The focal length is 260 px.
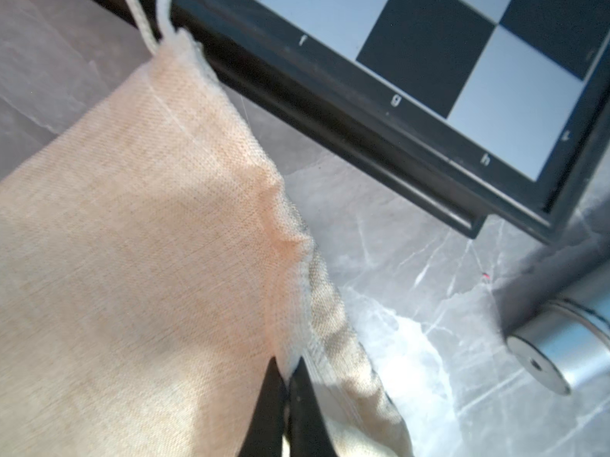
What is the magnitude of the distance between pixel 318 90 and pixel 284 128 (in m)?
0.037

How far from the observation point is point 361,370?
117 millimetres

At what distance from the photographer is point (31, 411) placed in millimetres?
105

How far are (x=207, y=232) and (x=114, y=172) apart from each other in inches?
1.79

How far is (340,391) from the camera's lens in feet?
0.377

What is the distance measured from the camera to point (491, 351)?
5.25 inches

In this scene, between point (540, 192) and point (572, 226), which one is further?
point (572, 226)

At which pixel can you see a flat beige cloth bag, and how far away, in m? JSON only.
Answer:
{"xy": [126, 257], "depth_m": 0.107}

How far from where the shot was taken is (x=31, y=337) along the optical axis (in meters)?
0.104

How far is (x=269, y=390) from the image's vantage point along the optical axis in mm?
76

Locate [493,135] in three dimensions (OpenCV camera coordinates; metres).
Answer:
(0.063, -0.029, 0.091)

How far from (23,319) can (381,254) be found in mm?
160

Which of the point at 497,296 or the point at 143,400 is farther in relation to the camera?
the point at 497,296

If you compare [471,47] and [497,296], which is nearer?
[471,47]

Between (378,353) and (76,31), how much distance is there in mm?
198

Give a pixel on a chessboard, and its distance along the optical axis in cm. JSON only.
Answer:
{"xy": [446, 57], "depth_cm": 8.9}

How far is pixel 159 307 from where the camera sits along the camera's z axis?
11.1cm

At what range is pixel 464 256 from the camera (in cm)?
13.1

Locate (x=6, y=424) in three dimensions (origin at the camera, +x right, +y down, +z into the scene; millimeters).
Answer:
(-128, 79, 103)
